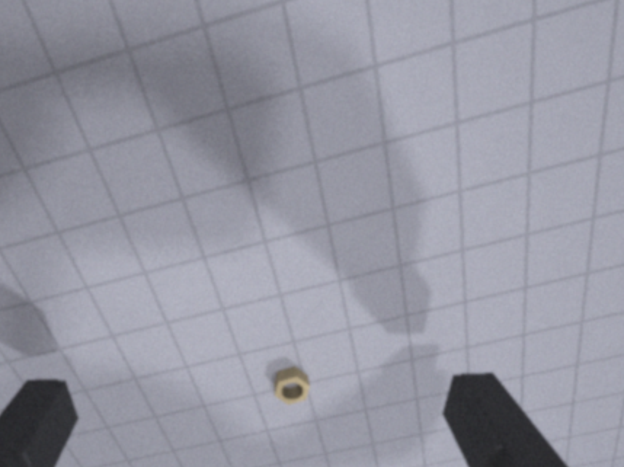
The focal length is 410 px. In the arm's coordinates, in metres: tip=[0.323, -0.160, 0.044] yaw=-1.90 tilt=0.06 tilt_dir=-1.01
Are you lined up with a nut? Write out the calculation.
Nut: at (291, 392)
Spot straight below the gripper: (256, 355)
Gap right in the picture ≈ 0.010 m
Gap up in the picture ≈ -0.014 m
Picture right, in the arm's axes = (cos(yaw), sin(yaw)) = (cos(-1.90), sin(-1.90)) = (-0.323, -0.946)
Picture up, in the arm's axes = (-sin(yaw), cos(yaw)) = (0.946, -0.323)
Move = gap right × picture right + gap up × picture up = 0.010 × (-0.323, -0.946) + (-0.014) × (0.946, -0.323) = (-0.016, -0.005) m
Target = tip + move = (0.323, -0.160) + (-0.016, -0.005) = (0.307, -0.165) m
Length of the move = √((-0.016)² + (-0.005)²) = 0.017 m
Lined up (within 0.02 m)? 0.017 < 0.02, so yes
